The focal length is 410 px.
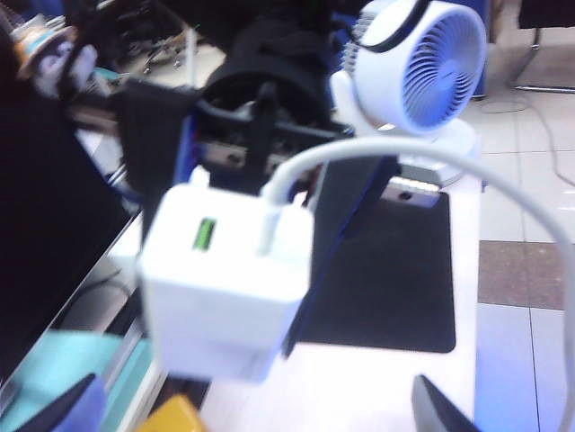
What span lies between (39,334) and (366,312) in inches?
15.67

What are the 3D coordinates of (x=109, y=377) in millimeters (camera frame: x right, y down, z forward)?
(-216, 186, 477)

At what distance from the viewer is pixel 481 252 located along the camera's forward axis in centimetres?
154.3

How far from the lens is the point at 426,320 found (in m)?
0.538

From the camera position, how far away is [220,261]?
0.107 metres

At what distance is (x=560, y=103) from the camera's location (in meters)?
2.136

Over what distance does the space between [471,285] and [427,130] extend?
0.884ft

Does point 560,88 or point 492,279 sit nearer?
point 492,279

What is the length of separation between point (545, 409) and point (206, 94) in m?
1.296

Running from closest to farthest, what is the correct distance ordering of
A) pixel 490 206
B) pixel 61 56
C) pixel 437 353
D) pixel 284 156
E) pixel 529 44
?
pixel 284 156 → pixel 61 56 → pixel 437 353 → pixel 490 206 → pixel 529 44

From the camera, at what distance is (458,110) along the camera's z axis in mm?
695

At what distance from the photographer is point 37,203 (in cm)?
44.9

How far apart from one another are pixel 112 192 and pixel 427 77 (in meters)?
0.487

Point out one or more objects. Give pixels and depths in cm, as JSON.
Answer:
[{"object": "fan", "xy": [439, 72], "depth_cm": 63.2}]

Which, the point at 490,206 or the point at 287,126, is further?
the point at 490,206

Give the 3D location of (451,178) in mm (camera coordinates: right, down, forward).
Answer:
(276, -68, 721)

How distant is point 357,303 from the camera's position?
23.18 inches

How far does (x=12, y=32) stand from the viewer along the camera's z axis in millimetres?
423
